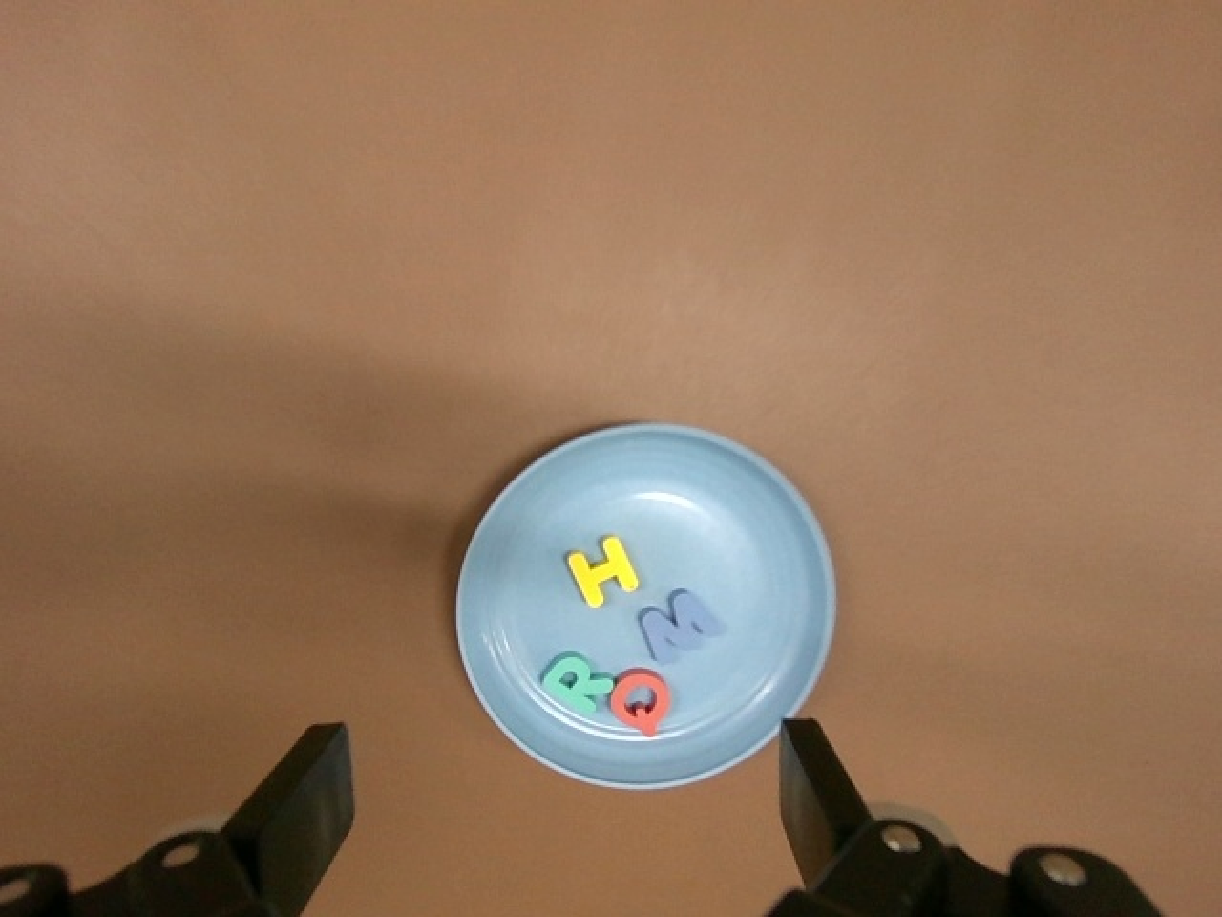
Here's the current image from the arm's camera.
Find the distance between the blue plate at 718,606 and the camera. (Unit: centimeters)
Roughly 40.2 cm from the viewpoint.
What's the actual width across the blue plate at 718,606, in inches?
Close to 7.7 in.
